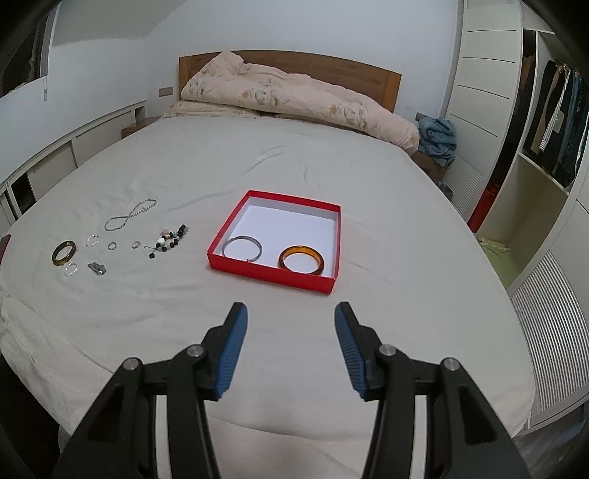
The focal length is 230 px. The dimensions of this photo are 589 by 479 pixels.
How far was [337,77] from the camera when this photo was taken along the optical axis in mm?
1361

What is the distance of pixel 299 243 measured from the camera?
42.4 cm

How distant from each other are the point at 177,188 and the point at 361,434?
64.9 cm

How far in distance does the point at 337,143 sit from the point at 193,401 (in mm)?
1110

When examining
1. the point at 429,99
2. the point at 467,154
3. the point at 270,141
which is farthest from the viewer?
the point at 429,99

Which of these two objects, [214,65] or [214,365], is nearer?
[214,365]

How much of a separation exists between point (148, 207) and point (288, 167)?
0.436 metres

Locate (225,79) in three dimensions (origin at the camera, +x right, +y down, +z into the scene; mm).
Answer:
(-478, -1208, 1238)

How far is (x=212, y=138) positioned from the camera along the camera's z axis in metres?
0.880

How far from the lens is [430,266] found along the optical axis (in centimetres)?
42.9

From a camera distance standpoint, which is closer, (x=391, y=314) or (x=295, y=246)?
(x=391, y=314)

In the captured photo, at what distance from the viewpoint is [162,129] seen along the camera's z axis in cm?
102.1

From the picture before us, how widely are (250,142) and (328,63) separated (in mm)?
1153

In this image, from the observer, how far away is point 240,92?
1.186 metres

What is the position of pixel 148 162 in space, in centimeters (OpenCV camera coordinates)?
(-52.9, -31.6, 66.8)

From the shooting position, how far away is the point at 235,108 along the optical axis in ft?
4.147

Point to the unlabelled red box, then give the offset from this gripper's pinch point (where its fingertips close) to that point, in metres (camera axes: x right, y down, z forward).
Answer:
(272,275), offset (-0.030, 0.003, 0.210)

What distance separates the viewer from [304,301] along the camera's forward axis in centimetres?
33.7
